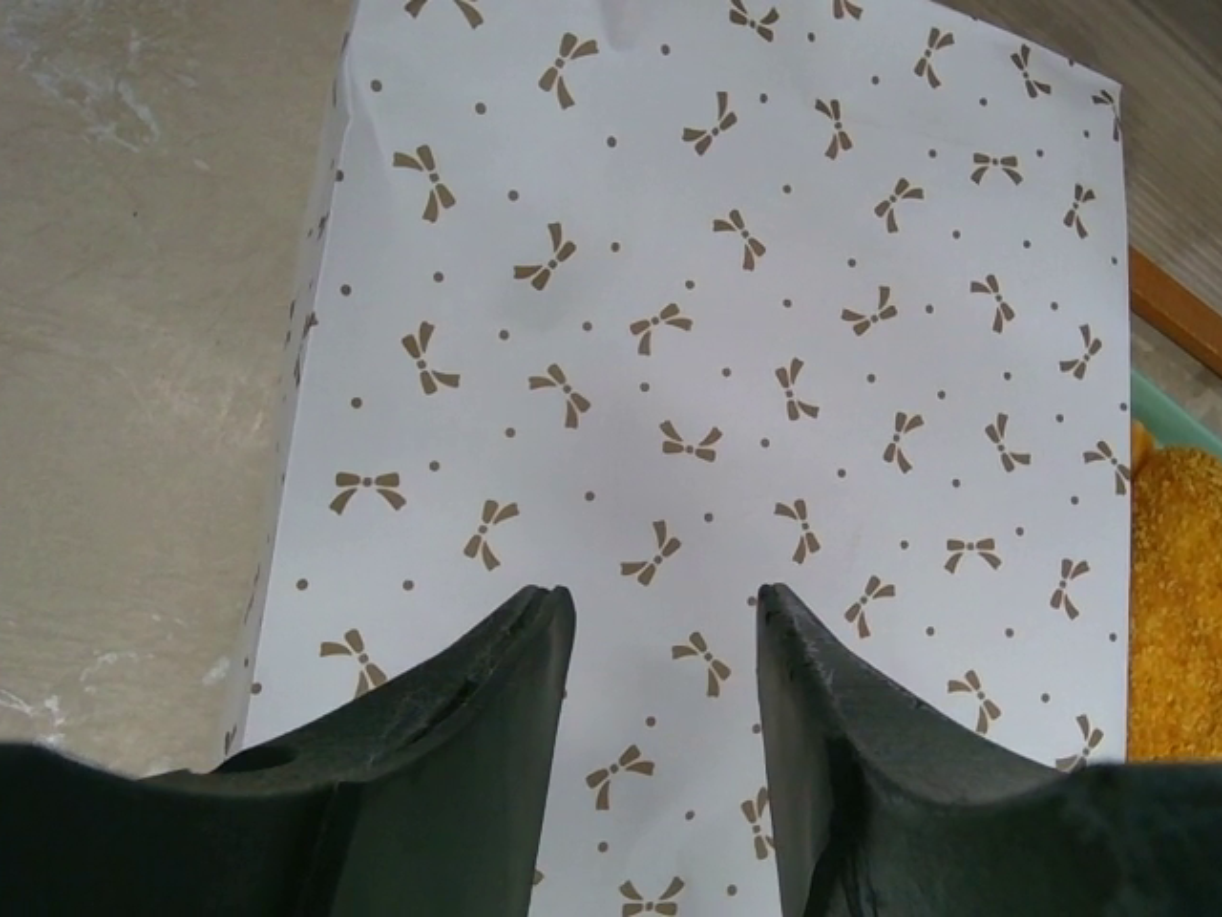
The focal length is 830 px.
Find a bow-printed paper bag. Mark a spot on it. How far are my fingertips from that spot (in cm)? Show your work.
Where the fingertips would meet: at (660, 600), depth ~ 14.8 cm
Bow-printed paper bag: at (709, 354), depth ~ 23.1 cm
Forward = object depth - fingertip depth = 23.1 - 14.8 = 8.3 cm
Right of the fingertips ~ 1.0 cm
Down from the fingertips ~ -5.5 cm
Distance = sqrt(forward**2 + right**2 + down**2) = sqrt(8.3**2 + 1.0**2 + (-5.5)**2) = 10.0 cm
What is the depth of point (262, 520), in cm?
26.2
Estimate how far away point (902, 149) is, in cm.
24.7
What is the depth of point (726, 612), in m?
0.225
